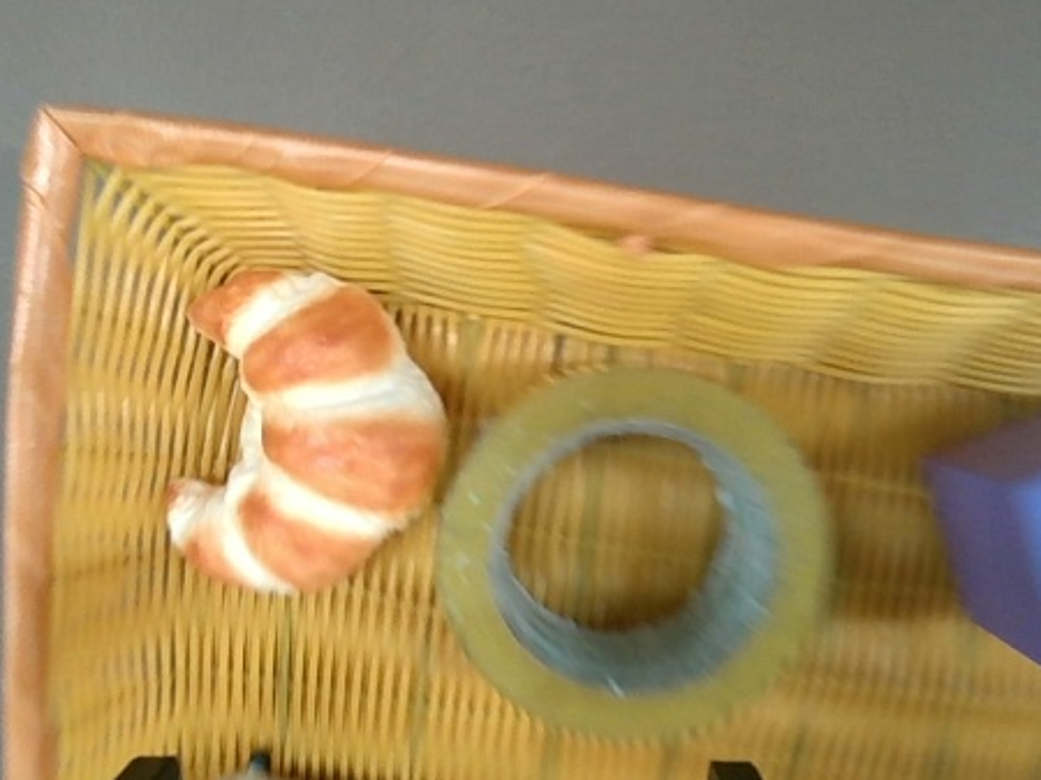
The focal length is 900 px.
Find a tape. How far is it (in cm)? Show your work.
Position in the image: (669, 674)
Edge pixels: (438, 553), (829, 553)
Size in the image = 829 − 438 = 391 px
Actual size ≈ 11.1 cm
Distance = focal length × actual size / size in the image = 900 × 11.1 / 391 = 25.5 cm
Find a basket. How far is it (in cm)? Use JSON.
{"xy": [887, 348], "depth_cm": 27.1}
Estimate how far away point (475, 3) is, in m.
0.28
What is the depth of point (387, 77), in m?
0.29
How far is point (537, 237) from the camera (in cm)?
24.5
